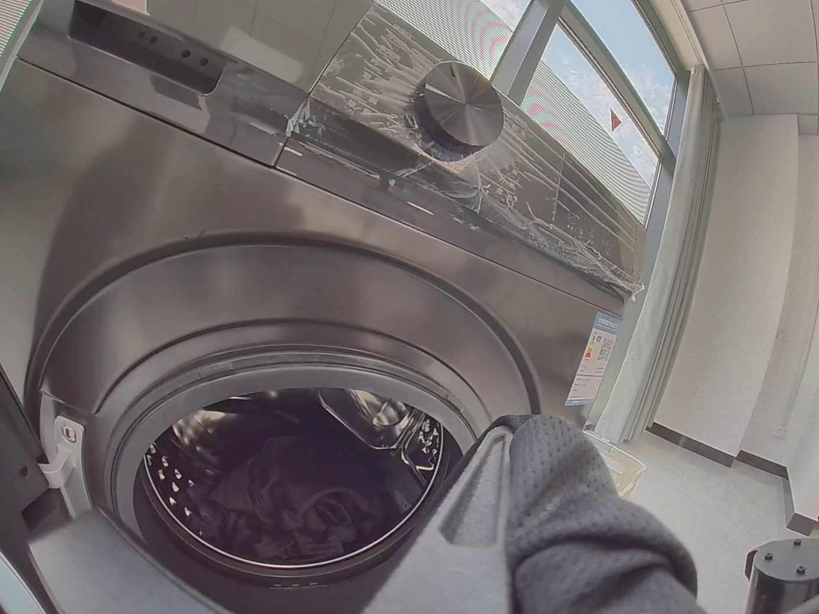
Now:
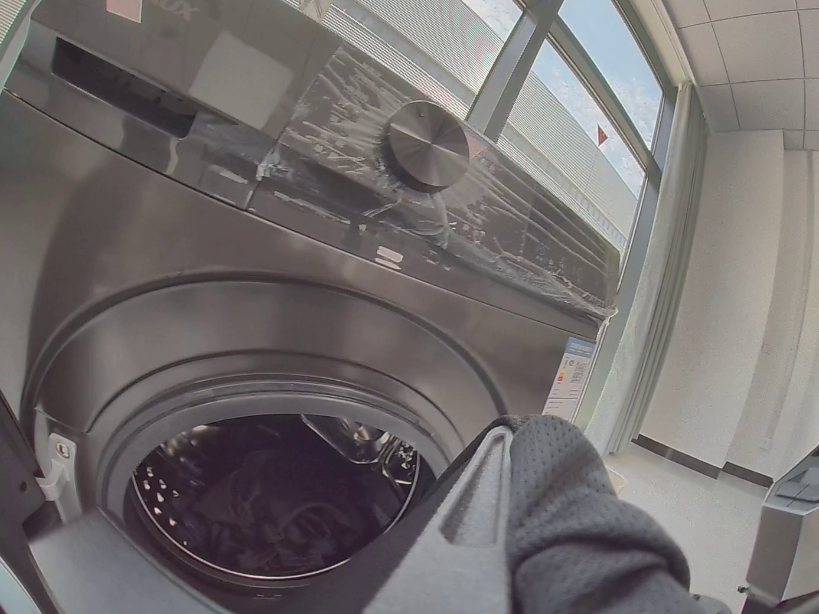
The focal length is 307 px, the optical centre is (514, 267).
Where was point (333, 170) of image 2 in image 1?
[366, 126]
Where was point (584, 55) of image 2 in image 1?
[595, 40]
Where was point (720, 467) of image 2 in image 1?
[734, 455]
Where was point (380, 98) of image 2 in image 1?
[412, 59]
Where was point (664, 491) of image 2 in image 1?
[678, 479]
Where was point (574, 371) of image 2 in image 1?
[601, 348]
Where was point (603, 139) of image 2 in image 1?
[615, 125]
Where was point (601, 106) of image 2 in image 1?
[613, 90]
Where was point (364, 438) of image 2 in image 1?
[383, 424]
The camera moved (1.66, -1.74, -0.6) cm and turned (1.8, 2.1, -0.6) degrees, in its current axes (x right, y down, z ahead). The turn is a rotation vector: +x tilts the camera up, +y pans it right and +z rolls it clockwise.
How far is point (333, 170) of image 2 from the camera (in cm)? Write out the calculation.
Same point in image 1: (366, 126)
Lens distortion: too large to triangulate
Depth by eye ≈ 14.8 cm
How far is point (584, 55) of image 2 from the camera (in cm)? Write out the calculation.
Same point in image 1: (595, 40)
Lens distortion: too large to triangulate
Depth by eye ≈ 138.2 cm
